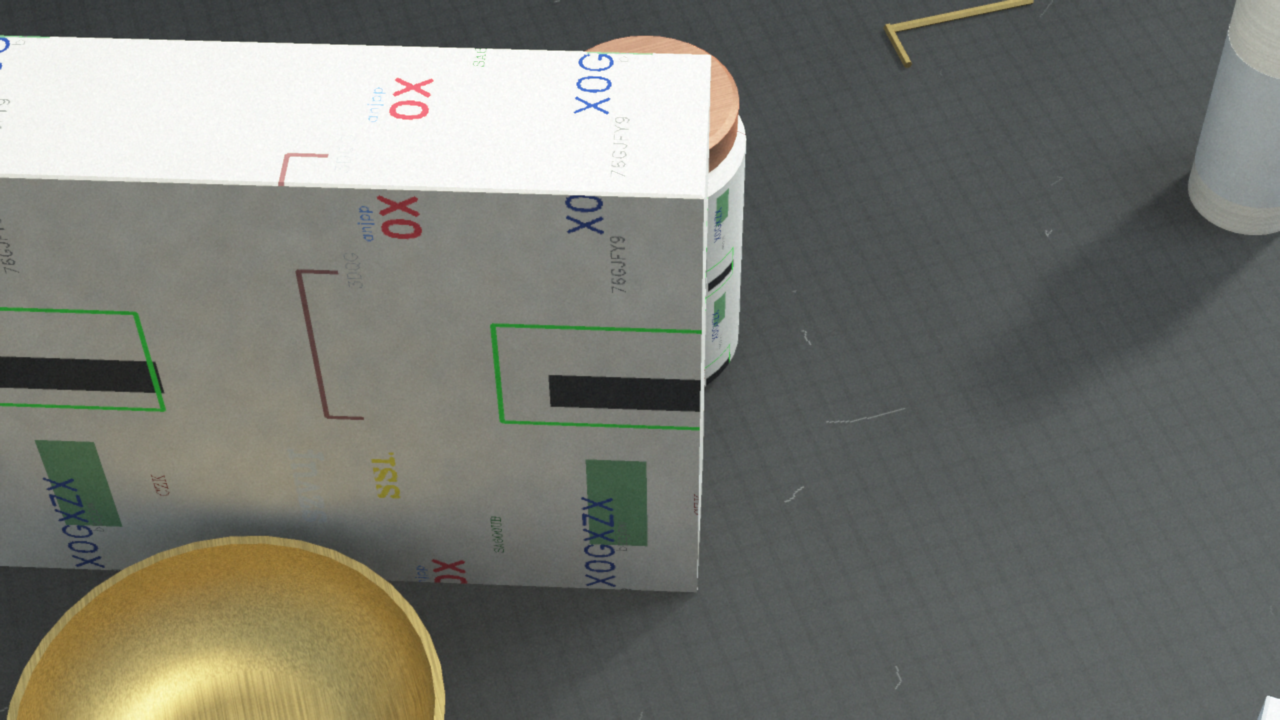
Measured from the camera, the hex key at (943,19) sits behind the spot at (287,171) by 31.8 cm.
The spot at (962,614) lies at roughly 71.7 cm from the camera.
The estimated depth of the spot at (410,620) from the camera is 67.3 cm.
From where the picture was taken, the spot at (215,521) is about 70.6 cm away.
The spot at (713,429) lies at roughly 76.8 cm from the camera.
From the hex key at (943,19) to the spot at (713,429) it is 23.7 cm.
